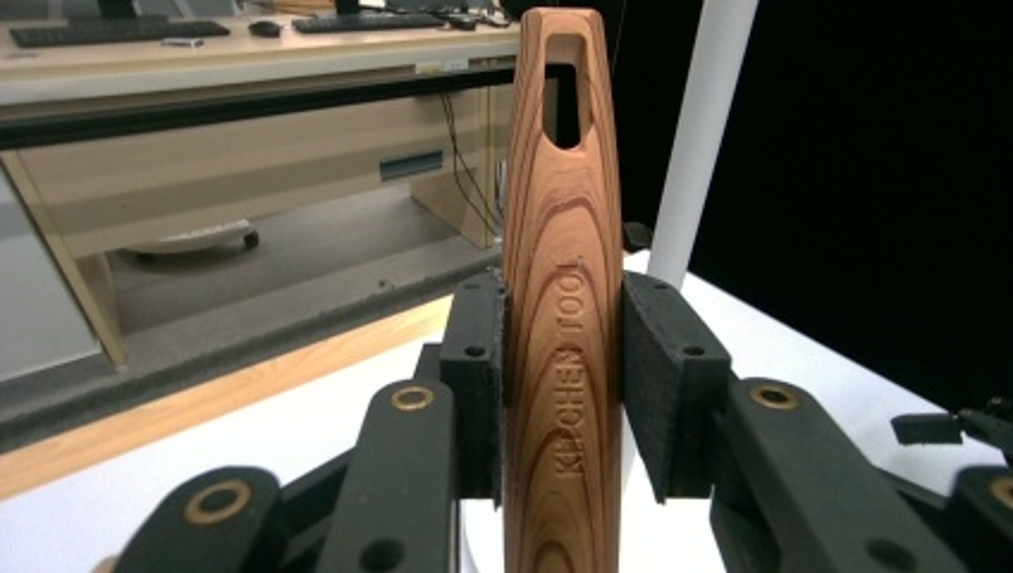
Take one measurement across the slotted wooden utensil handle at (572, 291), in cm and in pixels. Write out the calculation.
Physical size ~ 2.1 cm
Endpoints: (507, 291), (619, 291)
Size in the image = 619 - 507 = 112 px
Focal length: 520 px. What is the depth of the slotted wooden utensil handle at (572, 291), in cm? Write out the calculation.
Depth = focal length * physical size / size in the image = 520 * 2.1 / 112 = 9.8 cm
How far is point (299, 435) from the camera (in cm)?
43.7
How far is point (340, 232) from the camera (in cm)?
204.6
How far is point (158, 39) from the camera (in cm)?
128.2
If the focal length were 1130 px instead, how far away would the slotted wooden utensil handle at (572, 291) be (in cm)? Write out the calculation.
Depth = focal length * physical size / size in the image = 1130 * 2.1 / 112 = 21.2 cm
